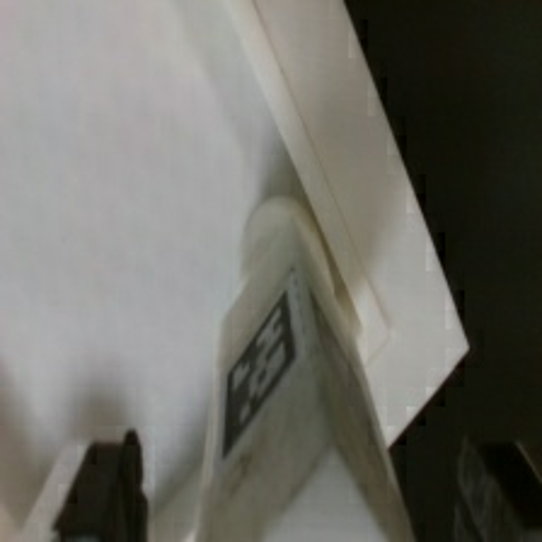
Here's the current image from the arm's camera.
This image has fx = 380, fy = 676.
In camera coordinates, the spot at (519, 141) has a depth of 14.7 centimeters.
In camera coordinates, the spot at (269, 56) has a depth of 11.0 centimeters.
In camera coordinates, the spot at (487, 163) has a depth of 14.8 centimeters.
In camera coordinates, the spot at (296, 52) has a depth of 11.0 centimeters.
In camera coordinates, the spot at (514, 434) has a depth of 17.2 centimeters.
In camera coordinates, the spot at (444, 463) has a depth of 17.3 centimeters.
